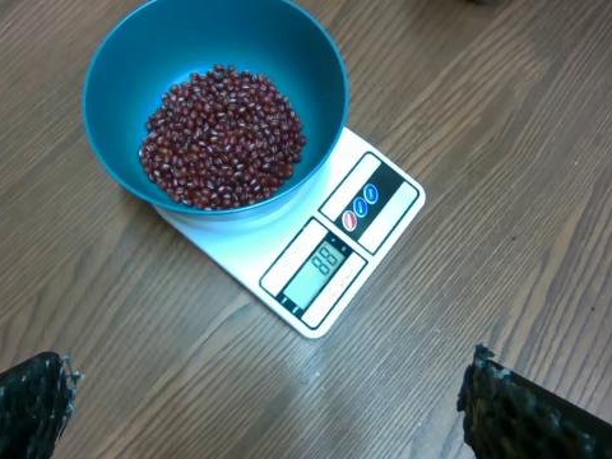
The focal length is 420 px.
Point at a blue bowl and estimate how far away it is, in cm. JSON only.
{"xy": [182, 36], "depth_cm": 30.5}
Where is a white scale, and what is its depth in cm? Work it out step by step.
Position in the image: (301, 247)
Edges: (235, 277), (355, 136)
Size in pixels = sqrt((355 - 235)^2 + (277 - 136)^2) = 185 px
Real size: about 14.9 cm
Distance = focal length * real size / size in pixels = 420 * 14.9 / 185 = 33.8 cm
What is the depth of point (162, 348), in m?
0.312
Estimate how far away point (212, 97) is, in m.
0.316
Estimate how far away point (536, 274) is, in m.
0.327
